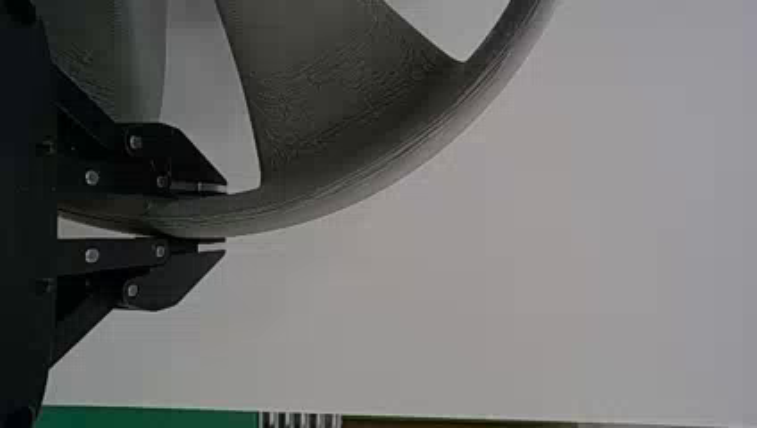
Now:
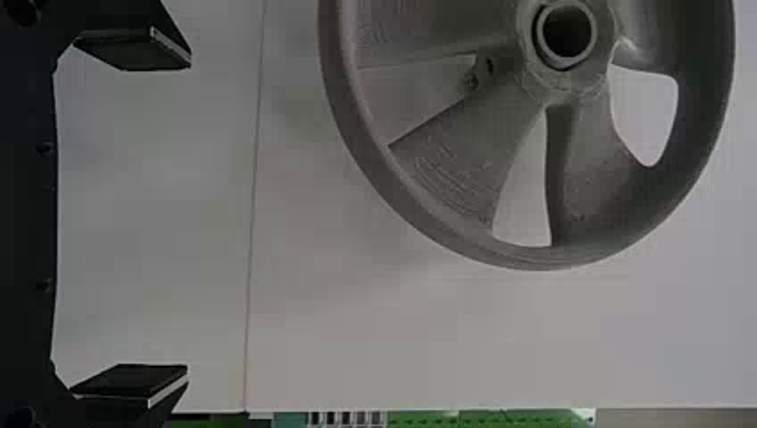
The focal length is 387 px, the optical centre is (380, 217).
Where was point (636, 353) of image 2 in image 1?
[494, 331]
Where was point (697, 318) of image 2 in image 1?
[586, 286]
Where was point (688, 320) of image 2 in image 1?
[573, 288]
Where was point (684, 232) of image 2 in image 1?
[573, 166]
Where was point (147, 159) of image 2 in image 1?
out of view
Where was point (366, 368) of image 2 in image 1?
[121, 332]
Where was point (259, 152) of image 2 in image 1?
out of view
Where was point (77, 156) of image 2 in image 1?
out of view
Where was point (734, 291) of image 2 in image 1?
[645, 251]
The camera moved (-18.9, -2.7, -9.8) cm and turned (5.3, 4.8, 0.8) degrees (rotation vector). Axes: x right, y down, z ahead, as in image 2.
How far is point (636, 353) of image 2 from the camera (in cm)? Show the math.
In image 1: (494, 331)
Lens distortion: small
With the camera's turn undone = (494, 331) rotated by (-5.3, -4.8, -0.8) degrees = (464, 367)
Shift in x = 464 − 636 = -172 px
Pixels from centre = 464 − 380 = 84 px
Depth = (focal length × move right − pixels from centre × move ahead) / shift = (387 × (-18.9) − 84 × (-9.8)) / (-172) = (-7314.3 − (-823.2)) / (-172) = -6491.1 / (-172) = 37.7 cm
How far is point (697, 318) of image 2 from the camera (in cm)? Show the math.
In image 1: (586, 286)
Lens distortion: small
With the camera's turn undone = (586, 286) rotated by (-5.3, -4.8, -0.8) degrees = (551, 317)
Shift in x = 551 − 697 = -146 px
Pixels from centre = 551 − 380 = 171 px
Depth = (focal length × move right − pixels from centre × move ahead) / shift = (387 × (-18.9) − 171 × (-9.8)) / (-146) = (-7314.3 − (-1675.8)) / (-146) = -5638.5 / (-146) = 38.6 cm
